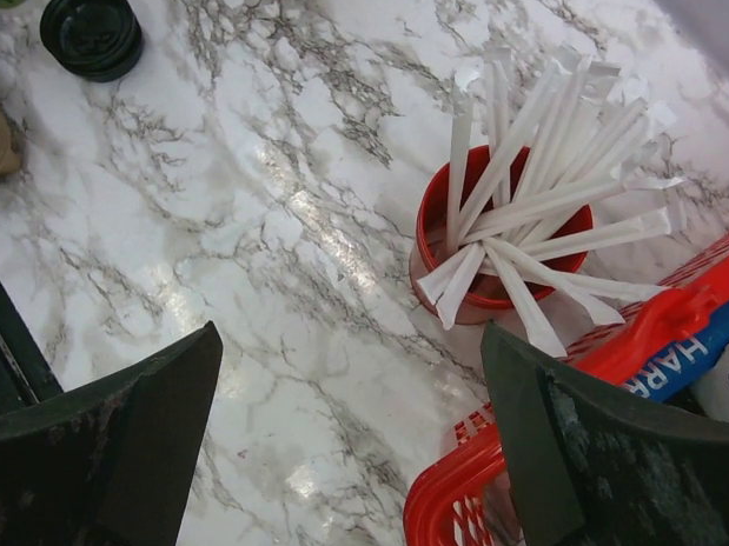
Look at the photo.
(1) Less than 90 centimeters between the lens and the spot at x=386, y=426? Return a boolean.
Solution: true
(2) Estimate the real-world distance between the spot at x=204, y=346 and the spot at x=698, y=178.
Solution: 49.2 centimeters
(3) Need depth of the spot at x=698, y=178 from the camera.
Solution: 44.0 centimeters
